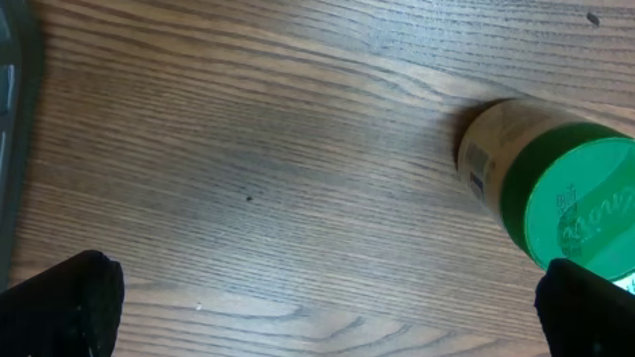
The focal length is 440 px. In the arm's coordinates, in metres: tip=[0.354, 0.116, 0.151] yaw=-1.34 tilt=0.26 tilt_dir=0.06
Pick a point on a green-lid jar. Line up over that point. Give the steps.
Green-lid jar: at (574, 184)
Where the gripper would land: (312, 126)
Gap right in the image ≈ 0.104 m
Gap up in the image ≈ -0.006 m
Image right, in the arm's axes = (cos(yaw), sin(yaw)) = (cos(-1.34), sin(-1.34)) = (0.229, -0.973)
Image up, in the arm's axes = (-sin(yaw), cos(yaw)) = (0.973, 0.229)
Move = gap right × image right + gap up × image up = 0.104 × (0.229, -0.973) + (-0.006) × (0.973, 0.229) = (0.018, -0.103) m
Target = tip + move = (0.354, 0.116) + (0.018, -0.103) = (0.372, 0.013) m
Distance to move = √(0.018² + (-0.103)²) = 0.105 m
Lined up before moving (within 0.02 m)? 0.105 ≥ 0.02, so no
